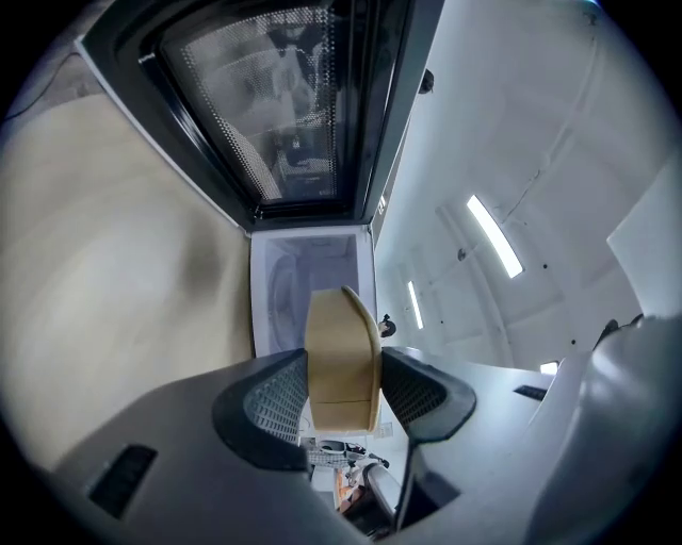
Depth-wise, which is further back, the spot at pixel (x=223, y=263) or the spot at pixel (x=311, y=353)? the spot at pixel (x=223, y=263)
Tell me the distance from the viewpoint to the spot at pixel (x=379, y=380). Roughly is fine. 9 cm
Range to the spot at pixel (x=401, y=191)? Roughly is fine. 290 cm
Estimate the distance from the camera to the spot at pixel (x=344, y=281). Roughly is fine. 54 cm
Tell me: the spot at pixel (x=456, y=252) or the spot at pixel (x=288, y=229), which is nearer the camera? the spot at pixel (x=288, y=229)
